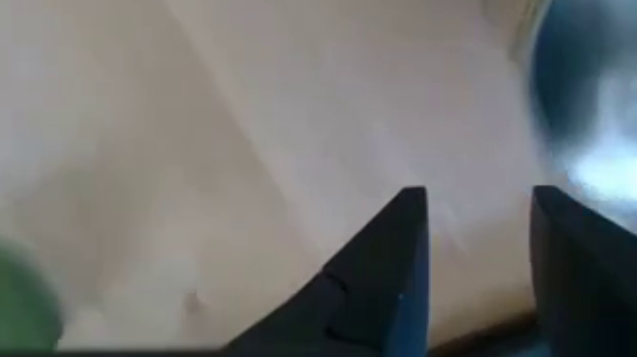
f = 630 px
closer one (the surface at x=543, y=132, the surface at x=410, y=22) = surface at x=543, y=132
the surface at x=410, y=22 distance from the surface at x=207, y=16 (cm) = 6.8
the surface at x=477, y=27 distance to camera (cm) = 19.8
